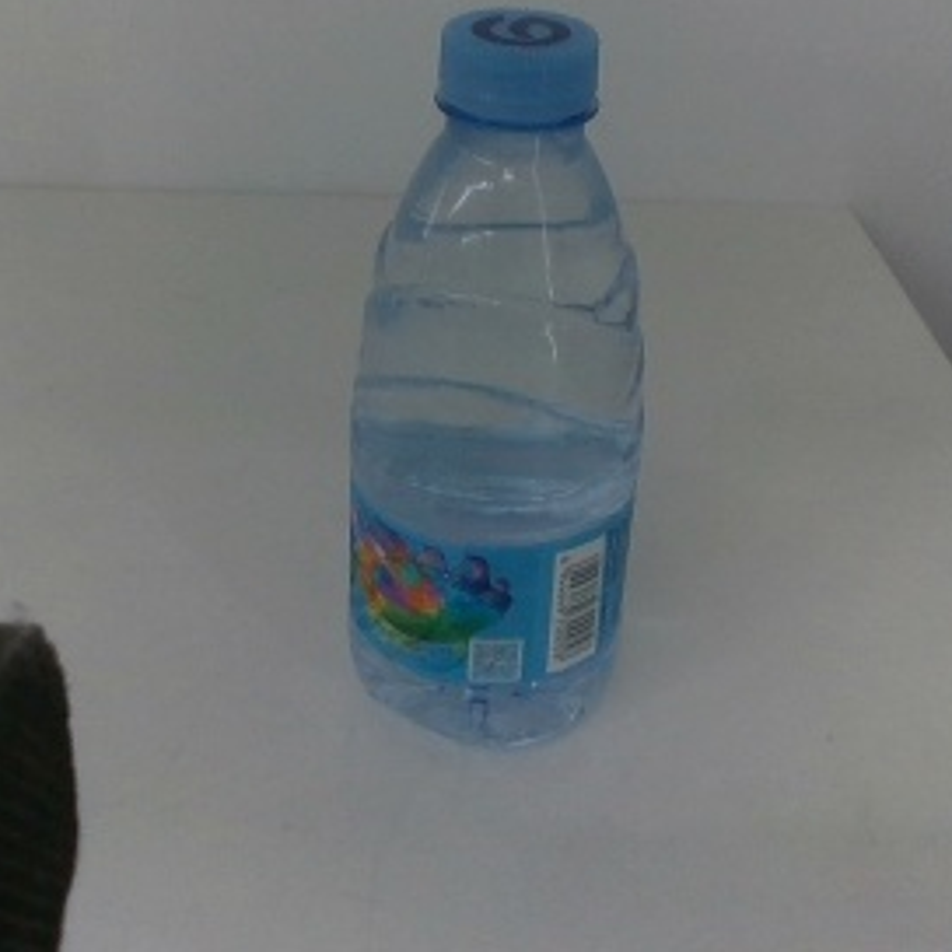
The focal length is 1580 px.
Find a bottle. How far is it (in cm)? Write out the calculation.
Location: (498, 362)
Edges: (360, 365), (639, 388)
Size in pixels = sqrt((639 - 360)^2 + (388 - 365)^2) = 280 px
Actual size ≈ 6.1 cm
Distance from the camera = focal length * actual size / size in pixels = 1580 * 6.1 / 280 = 34.4 cm
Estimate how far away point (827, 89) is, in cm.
62.7
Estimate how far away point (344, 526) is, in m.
0.445
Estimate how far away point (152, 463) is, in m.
0.470
